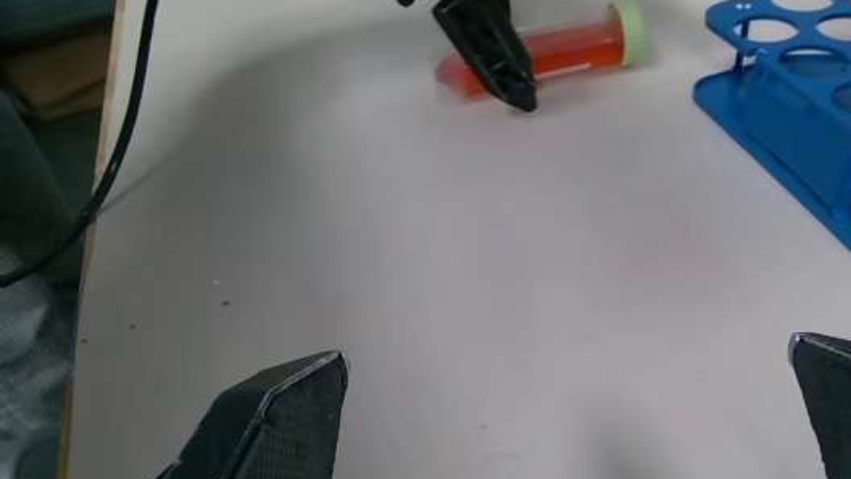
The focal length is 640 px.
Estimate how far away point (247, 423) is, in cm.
6.9
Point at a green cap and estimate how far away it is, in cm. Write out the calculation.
Position in the image: (632, 20)
Edges: (624, 0), (639, 63)
Size in the image = √((639 - 624)² + (63 - 0)²) = 65 px
True size ≈ 3.6 cm
Distance from the camera = focal length · true size / size in the image = 640 · 3.6 / 65 = 35.4 cm
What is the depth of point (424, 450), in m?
0.204
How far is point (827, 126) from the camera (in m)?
0.246
